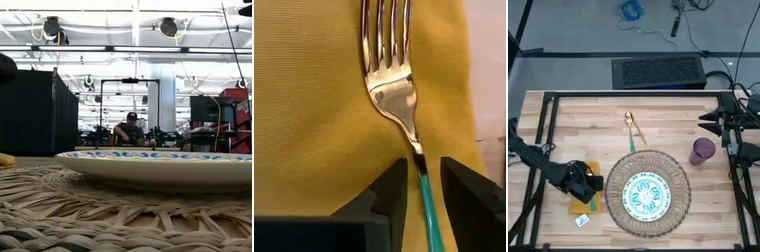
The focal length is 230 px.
Is the yellow napkin at (270, 105) on the gripper's right or left side?
Left.
Please give the three-axis offset from the jaws to the fork at (391, 91). Roughly is fine.
0.02m left, then 0.04m up, then 0.01m forward.
What's the image-vertical offset of the yellow napkin at (270, 105) from the gripper's line in the wrist camera? Roughly is fine.
0.03m up.
How far back from the lens is the yellow napkin at (270, 105)? Roughly is fine.
0.09m.
